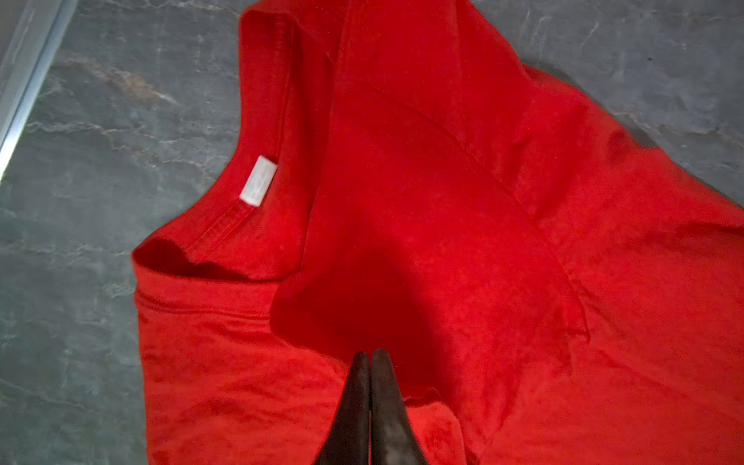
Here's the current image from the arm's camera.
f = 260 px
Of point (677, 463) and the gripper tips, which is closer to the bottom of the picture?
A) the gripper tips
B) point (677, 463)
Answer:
B
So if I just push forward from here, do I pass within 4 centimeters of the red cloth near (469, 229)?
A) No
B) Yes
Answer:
A
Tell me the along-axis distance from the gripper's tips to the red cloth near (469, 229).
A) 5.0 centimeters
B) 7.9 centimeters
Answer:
B
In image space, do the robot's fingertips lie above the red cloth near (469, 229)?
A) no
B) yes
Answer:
A
